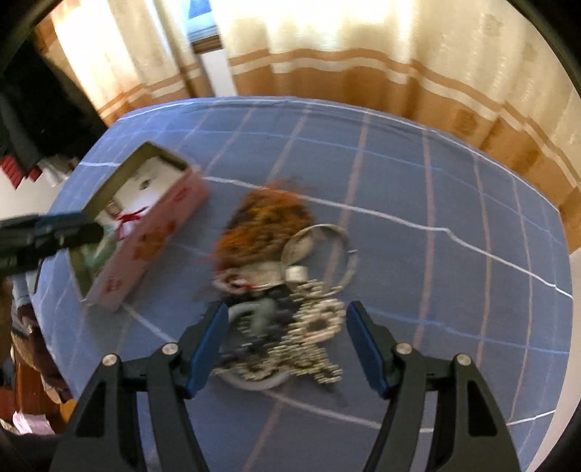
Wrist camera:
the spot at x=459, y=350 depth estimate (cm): 13.6
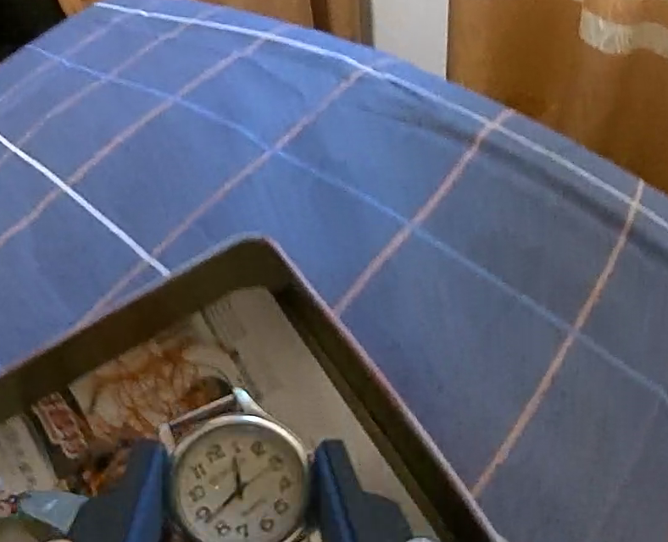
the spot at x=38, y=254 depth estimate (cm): 24.8
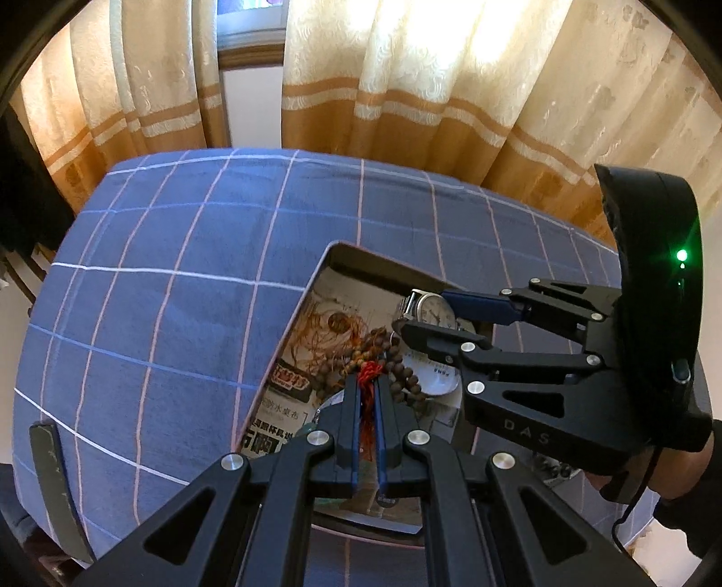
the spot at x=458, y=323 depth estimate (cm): 18.4
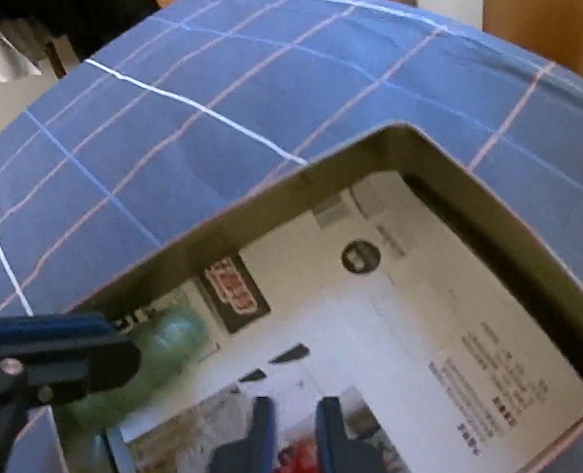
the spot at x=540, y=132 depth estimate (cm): 22.5
